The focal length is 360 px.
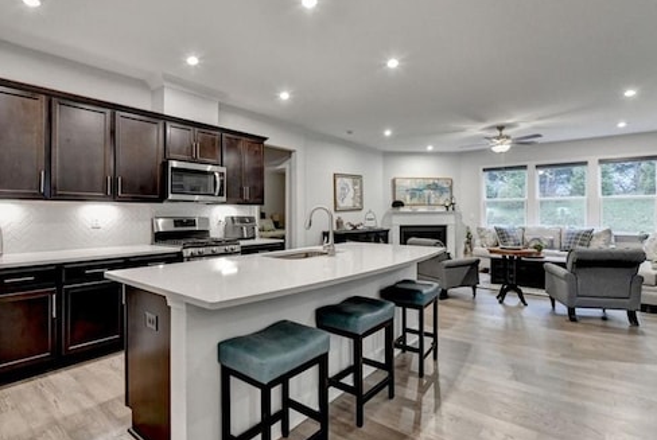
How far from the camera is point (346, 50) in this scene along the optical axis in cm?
329

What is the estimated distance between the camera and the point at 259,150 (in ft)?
16.3

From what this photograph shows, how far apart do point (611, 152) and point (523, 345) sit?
18.5 ft

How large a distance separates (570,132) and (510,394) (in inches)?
235

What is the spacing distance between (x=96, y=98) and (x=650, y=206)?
354 inches

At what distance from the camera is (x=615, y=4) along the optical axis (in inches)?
106

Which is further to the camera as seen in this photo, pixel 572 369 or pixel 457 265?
pixel 457 265

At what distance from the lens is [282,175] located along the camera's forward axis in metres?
8.68

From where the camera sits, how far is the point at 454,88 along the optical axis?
4.37m

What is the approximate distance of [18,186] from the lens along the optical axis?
273cm

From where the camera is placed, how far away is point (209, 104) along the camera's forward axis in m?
4.39

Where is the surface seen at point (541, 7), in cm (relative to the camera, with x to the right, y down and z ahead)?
(151, -153, 270)

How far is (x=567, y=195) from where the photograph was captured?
782cm

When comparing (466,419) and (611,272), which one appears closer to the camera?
(466,419)

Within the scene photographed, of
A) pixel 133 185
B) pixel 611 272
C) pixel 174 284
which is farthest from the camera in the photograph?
pixel 611 272

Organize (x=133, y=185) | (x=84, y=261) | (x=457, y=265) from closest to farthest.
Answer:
(x=84, y=261) → (x=133, y=185) → (x=457, y=265)

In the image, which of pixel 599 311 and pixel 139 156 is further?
pixel 599 311

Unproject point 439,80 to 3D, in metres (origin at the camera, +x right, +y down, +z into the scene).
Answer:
(1.21, -1.56, 4.10)

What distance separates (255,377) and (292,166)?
4797 millimetres

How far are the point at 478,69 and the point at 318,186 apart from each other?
3.47 metres

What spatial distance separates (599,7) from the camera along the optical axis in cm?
272

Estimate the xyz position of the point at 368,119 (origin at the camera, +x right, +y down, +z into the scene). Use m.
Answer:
(0.60, -1.60, 5.73)

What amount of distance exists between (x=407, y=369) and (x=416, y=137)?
514 cm
